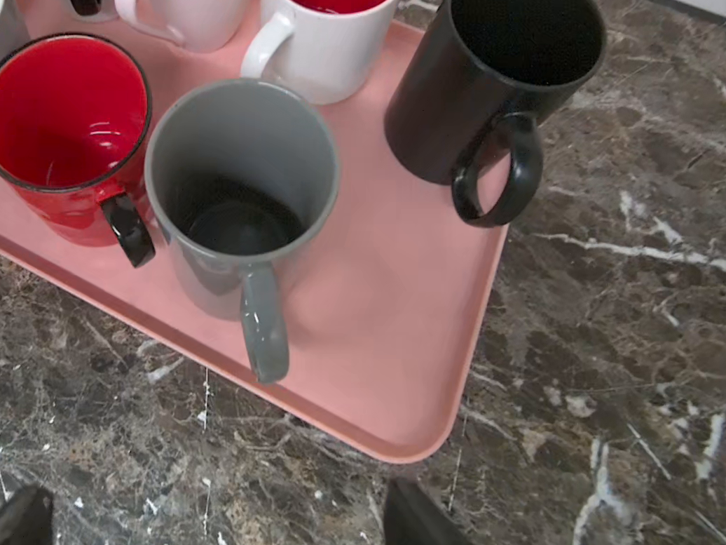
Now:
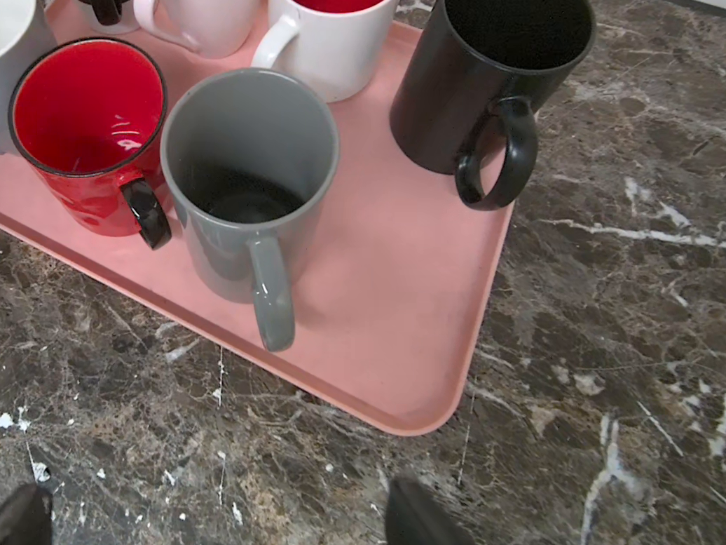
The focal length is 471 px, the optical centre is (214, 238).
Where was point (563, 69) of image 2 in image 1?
[572, 86]
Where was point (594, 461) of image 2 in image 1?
[584, 486]
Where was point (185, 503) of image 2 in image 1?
[168, 534]
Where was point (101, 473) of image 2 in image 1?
[79, 503]
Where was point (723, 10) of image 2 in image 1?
[719, 17]
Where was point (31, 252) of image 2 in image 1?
[2, 262]
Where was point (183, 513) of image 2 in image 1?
[166, 544]
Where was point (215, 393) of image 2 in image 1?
[200, 416]
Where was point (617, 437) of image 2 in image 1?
[606, 461]
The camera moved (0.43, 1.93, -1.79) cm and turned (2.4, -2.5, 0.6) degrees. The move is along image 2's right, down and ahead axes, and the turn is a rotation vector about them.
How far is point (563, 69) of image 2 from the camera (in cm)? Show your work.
Same point in image 1: (572, 86)
Lens distortion: small, but non-square pixels can throw off triangulation
Depth ≈ 23.9 cm
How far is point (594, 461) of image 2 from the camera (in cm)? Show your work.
Same point in image 1: (584, 486)
Lens distortion: small, but non-square pixels can throw off triangulation
Depth ≈ 25.9 cm
